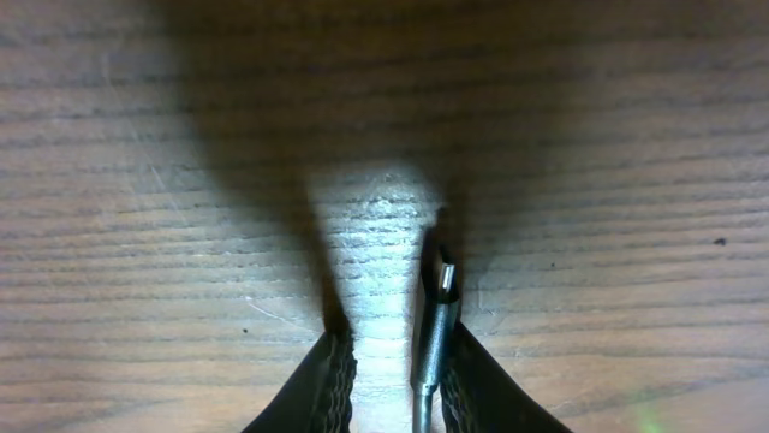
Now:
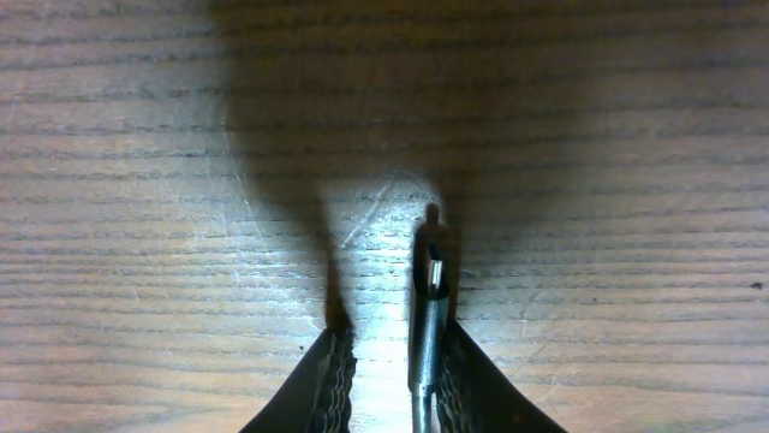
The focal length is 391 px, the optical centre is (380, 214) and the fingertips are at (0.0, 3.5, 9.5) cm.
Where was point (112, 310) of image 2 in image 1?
[28, 301]
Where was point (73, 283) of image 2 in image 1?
out of view
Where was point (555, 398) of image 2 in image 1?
[521, 371]
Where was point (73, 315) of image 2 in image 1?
out of view
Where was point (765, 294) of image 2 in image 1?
[729, 250]
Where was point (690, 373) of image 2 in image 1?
[655, 337]
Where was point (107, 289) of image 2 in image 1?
[18, 277]
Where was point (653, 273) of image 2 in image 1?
[612, 233]
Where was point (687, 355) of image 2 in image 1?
[652, 319]
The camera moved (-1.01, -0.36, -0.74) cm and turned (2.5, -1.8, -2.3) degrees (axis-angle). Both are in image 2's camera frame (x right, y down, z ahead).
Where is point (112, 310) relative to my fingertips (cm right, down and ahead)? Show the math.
Match in image 1: (28, 301)
Lens distortion: small
Without the rotation = (28, 301) rotated by (-2.5, 1.8, 2.3) degrees = (43, 303)
Parallax in x = 43 - 112 = -69 px
Pixels from centre = 43 - 380 = -337 px
Depth = (focal length · move right - pixels from centre · move ahead) / parallax = (391 · (-1.01) - (-337) · (-0.74)) / (-69) = (-394.91 - 249.38) / (-69) = -644.29 / (-69) = 9.3 cm
Right of the camera = (x - centre x) · depth / focal length = (112 - 380) · 9.3 / 391 = -6.4 cm
Down from the camera = (y - centre y) · depth / focal length = (310 - 214) · 9.3 / 391 = 2.3 cm
From the fingertips = (right, down, depth) - fingertips = (-6.4, 2.3, 9.3) - (0.0, 3.5, 9.5) = (-6.4, -1.2, -0.2) cm
Would closing now pinch that exact spot? no
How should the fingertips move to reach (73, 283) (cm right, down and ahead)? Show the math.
Match in image 1: out of view, so can't triangulate
Depth ≈ 8.7 cm
Right of the camera = (x - centre x) · depth / focal length = (73 - 380) · 8.7 / 391 = -6.8 cm
Down from the camera = (y - centre y) · depth / focal length = (283 - 214) · 8.7 / 391 = 1.5 cm
From the fingertips = (right, down, depth) - fingertips = (-6.8, 1.5, 8.7) - (0.0, 3.5, 9.5) = (-6.8, -2.0, -0.8) cm
Would closing now pinch that exact spot? no
